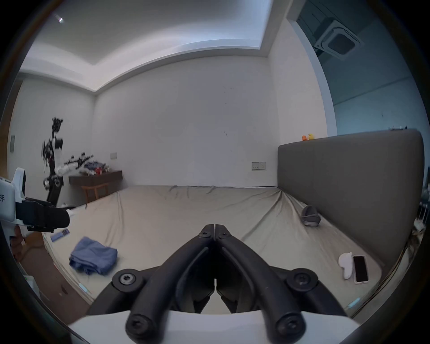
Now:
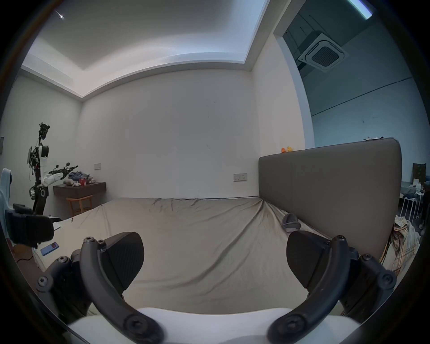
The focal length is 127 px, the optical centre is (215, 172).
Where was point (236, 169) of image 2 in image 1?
[254, 157]
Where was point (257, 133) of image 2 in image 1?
[277, 121]
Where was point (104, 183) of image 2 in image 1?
[120, 171]
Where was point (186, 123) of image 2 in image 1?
[202, 109]
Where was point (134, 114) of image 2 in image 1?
[149, 103]
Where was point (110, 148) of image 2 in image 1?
[126, 136]
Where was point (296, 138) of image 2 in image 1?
[317, 126]
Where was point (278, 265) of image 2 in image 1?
[296, 260]
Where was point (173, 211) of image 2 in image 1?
[188, 199]
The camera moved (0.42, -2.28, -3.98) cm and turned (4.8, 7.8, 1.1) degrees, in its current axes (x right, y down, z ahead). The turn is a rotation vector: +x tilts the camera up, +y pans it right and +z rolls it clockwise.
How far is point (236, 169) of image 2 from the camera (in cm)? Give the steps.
In image 1: (254, 157)
Lens distortion: small
Corrected for the turn = (254, 157) rotated by (-4.8, -7.8, -1.1) degrees = (235, 167)
Disparity in y = 167 - 169 = -2 px, too small to triangulate
Depth by eye: about 156.0 cm
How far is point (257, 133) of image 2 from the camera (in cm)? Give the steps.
In image 1: (277, 121)
Lens distortion: too large to triangulate
Depth by eye: about 153.5 cm
